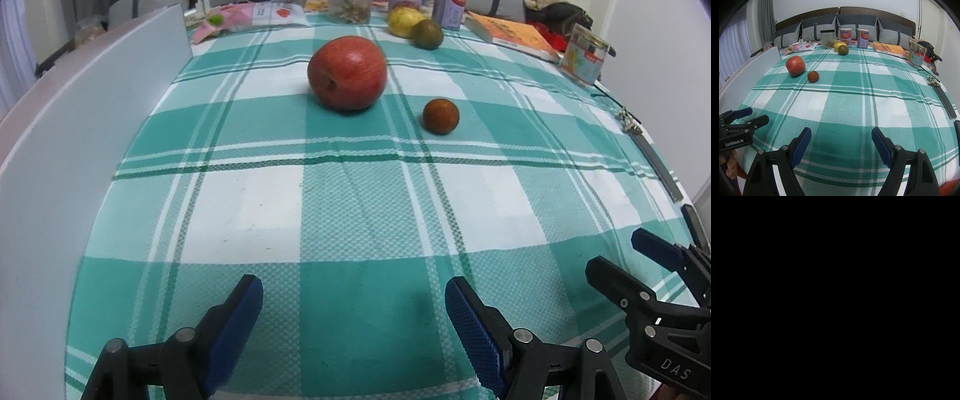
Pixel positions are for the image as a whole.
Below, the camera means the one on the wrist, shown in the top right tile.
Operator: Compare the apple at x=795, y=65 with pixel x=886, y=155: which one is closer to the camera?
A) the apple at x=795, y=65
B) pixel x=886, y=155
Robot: B
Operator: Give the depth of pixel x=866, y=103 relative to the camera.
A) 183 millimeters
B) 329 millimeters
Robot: A
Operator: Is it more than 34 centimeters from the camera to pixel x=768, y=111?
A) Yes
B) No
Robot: B
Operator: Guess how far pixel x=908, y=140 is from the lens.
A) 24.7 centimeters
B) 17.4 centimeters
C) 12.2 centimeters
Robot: C
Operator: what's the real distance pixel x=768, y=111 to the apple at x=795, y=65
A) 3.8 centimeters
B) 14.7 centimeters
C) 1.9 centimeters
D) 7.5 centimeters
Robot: B
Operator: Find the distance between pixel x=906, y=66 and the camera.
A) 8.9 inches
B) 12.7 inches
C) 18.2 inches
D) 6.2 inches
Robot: B
